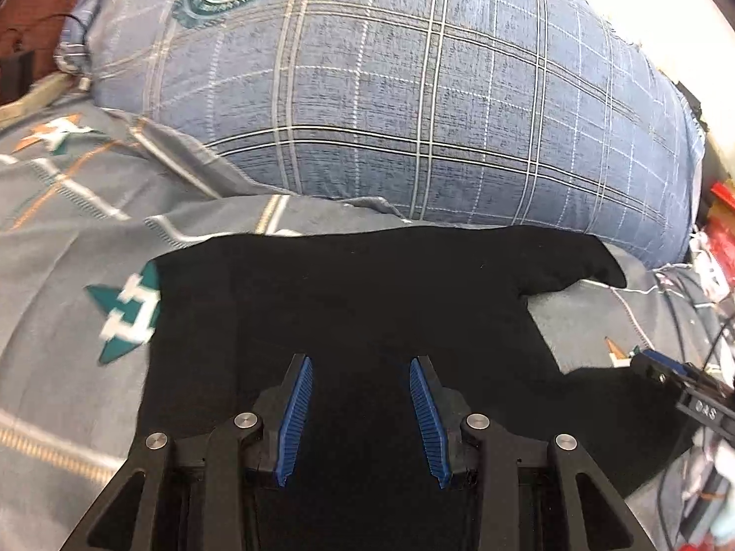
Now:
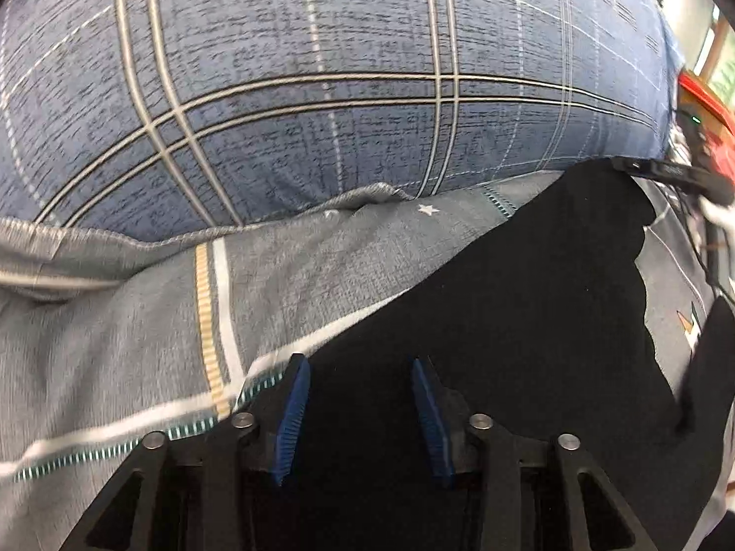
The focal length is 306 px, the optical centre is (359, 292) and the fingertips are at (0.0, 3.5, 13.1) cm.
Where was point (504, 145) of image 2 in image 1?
[472, 195]
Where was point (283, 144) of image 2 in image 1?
[330, 158]
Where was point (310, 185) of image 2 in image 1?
[340, 185]
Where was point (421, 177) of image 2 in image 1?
[409, 203]
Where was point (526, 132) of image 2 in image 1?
[492, 189]
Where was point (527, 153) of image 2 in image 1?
[497, 208]
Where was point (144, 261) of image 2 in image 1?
[246, 191]
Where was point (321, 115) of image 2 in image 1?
[351, 149]
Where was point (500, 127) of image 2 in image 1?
[466, 180]
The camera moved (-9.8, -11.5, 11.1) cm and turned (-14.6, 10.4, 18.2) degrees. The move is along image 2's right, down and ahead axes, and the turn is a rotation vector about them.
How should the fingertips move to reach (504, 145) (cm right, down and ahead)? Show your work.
Match in image 1: (472, 195)
Lens distortion: too large to triangulate
Depth ≈ 20.9 cm
Right of the camera ≈ 11.8 cm
Down from the camera ≈ -12.0 cm
Offset = (right, down, depth) - fingertips = (11.8, -12.0, 20.9) - (0.0, 3.5, 13.1) = (11.8, -15.5, 7.8) cm
Would the fingertips close on that exact spot? no
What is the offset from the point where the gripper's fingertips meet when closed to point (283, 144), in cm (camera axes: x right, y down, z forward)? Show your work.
Match in image 1: (330, 158)
Lens distortion: large, but it has little effect on this depth
Corrected for the turn = (330, 158) rotated by (14.6, -10.4, -18.2) degrees = (199, 72)
Parallax in x = 199 - 283 = -84 px
Pixels from centre = 199 - 359 = -160 px
Depth = (focal length * move right - pixels from centre * move ahead) / parallax = (306 * (-9.8) - (-160) * 11.1) / (-84) = (-2998.8 - (-1776)) / (-84) = -1222.8 / (-84) = 14.6 cm
Right of the camera ≈ -4.0 cm
Down from the camera ≈ -7.9 cm
Offset = (right, down, depth) - fingertips = (-4.0, -7.9, 14.6) - (0.0, 3.5, 13.1) = (-4.0, -11.4, 1.5) cm
Would the fingertips close on that exact spot? no
